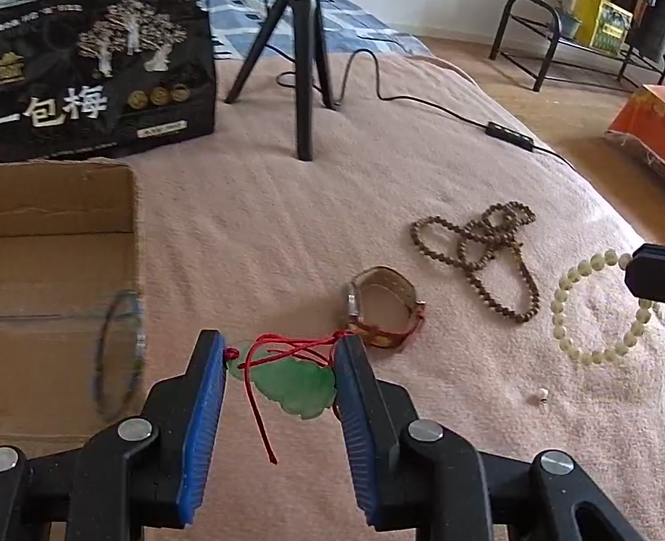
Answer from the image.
Q1. What depth would a depth sensor at the camera report for the surface at x=413, y=179? Roughly is fine.
A1. As far as I can tell, the surface at x=413, y=179 is 43 cm from the camera.

Q2. What depth would a depth sensor at the camera report for the surface at x=652, y=139? Roughly is fine.
A2. As far as I can tell, the surface at x=652, y=139 is 133 cm from the camera.

Q3. What depth would a depth sensor at the camera report for the surface at x=325, y=520? Roughly is fine.
A3. As far as I can tell, the surface at x=325, y=520 is 21 cm from the camera.

Q4. What depth would a depth sensor at the camera report for the surface at x=233, y=503? Roughly is fine.
A4. As far as I can tell, the surface at x=233, y=503 is 20 cm from the camera.

Q5. What depth would a depth sensor at the camera report for the surface at x=3, y=86? Roughly is fine.
A5. As far as I can tell, the surface at x=3, y=86 is 27 cm from the camera.

Q6. What depth would a depth sensor at the camera report for the surface at x=483, y=172? Roughly is fine.
A6. As far as I can tell, the surface at x=483, y=172 is 46 cm from the camera.

Q7. Could you tell me how far apart the surface at x=483, y=172 and the surface at x=325, y=520 really are? Roughly is fine.
A7. The segment joining the surface at x=483, y=172 and the surface at x=325, y=520 has a length of 38 cm.

